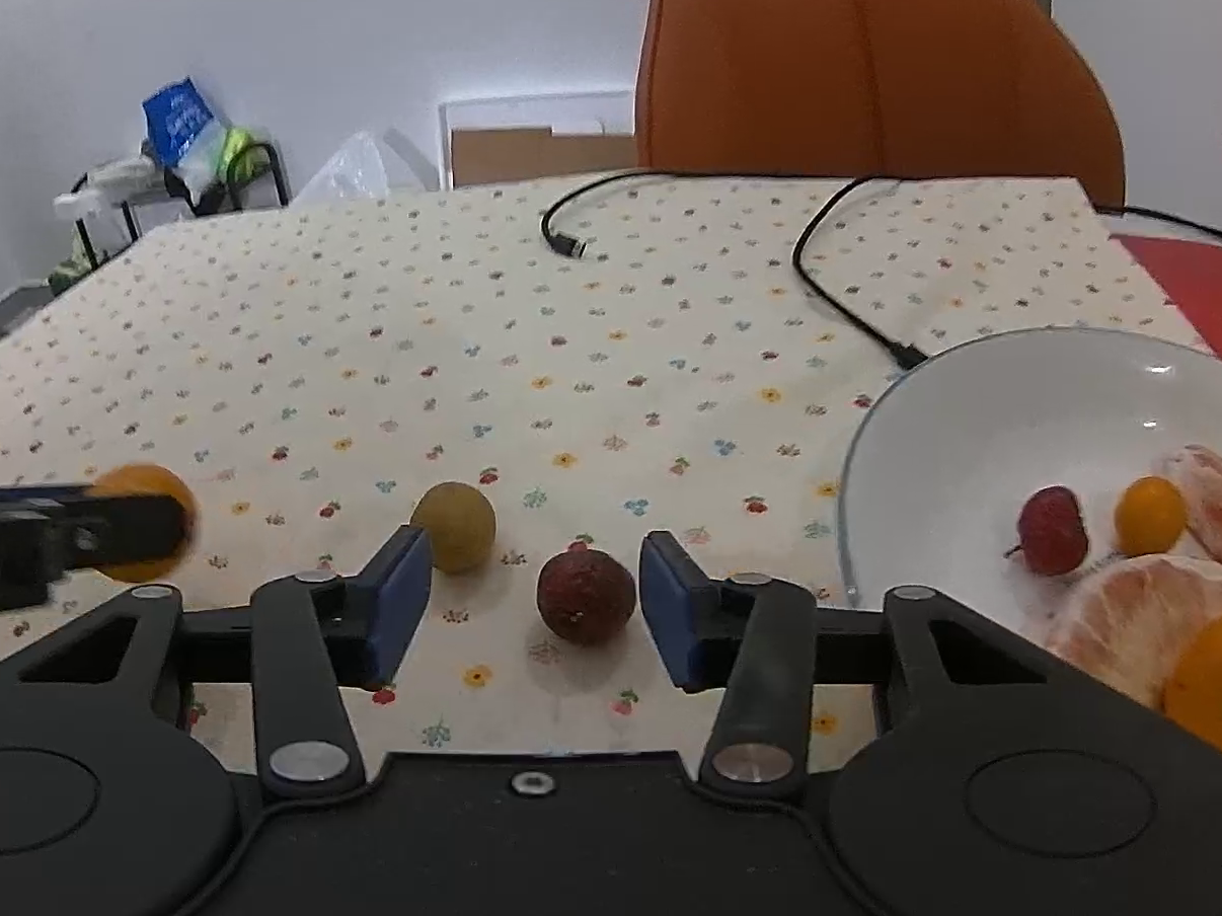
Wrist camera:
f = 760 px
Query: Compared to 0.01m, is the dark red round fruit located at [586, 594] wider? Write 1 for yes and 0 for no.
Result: 1
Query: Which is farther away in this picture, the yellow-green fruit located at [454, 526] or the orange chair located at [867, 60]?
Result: orange chair
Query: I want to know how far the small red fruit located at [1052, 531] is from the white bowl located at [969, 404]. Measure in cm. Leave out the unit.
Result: 5.3
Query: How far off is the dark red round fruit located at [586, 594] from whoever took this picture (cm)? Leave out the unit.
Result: 18.2
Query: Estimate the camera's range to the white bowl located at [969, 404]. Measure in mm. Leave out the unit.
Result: 205
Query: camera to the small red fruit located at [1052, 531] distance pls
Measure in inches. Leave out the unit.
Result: 6.4
